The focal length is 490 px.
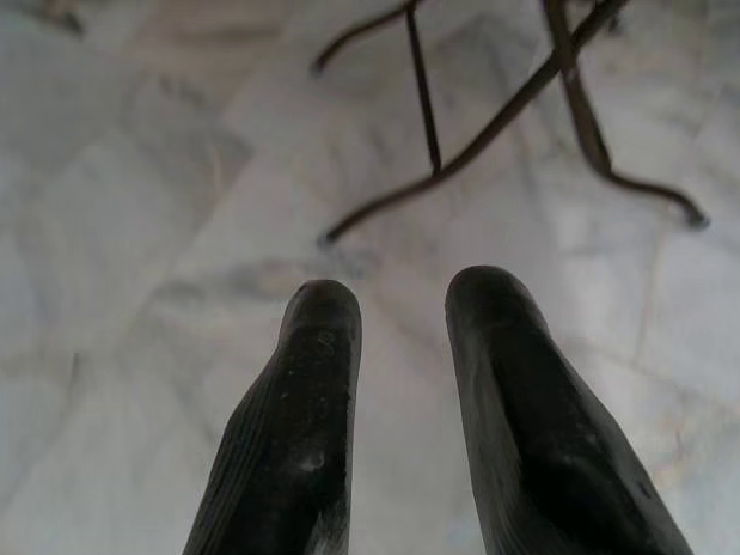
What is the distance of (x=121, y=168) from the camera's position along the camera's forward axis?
92.4 centimetres

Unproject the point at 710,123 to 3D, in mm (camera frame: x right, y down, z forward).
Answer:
(630, -284, 890)

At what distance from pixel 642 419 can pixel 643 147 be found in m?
0.491

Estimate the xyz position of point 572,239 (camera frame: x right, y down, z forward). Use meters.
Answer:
(0.344, -0.064, 0.820)

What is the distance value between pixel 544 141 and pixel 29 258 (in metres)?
0.962

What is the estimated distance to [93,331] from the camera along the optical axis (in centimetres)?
80.9

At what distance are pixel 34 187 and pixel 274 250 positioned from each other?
50.4 cm

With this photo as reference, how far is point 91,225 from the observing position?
2.892ft

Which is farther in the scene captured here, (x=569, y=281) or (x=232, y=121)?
(x=232, y=121)

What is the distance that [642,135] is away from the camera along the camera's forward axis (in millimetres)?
889

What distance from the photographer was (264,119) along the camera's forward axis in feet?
3.119

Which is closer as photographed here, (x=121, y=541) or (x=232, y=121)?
(x=121, y=541)

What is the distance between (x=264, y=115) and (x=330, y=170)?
0.194 metres

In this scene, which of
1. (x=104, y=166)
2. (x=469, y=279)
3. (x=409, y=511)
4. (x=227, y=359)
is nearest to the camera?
(x=469, y=279)

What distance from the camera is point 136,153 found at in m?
0.936

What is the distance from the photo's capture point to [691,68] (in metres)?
0.944

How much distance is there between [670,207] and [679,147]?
0.424 ft

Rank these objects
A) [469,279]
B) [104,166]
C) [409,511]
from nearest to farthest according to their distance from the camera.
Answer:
1. [469,279]
2. [409,511]
3. [104,166]

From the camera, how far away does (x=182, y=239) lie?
85.8cm

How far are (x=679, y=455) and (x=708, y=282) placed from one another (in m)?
0.290

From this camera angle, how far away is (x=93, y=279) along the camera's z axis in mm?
842

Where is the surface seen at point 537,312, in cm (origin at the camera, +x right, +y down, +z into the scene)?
(3.1, 0.6, 8.8)
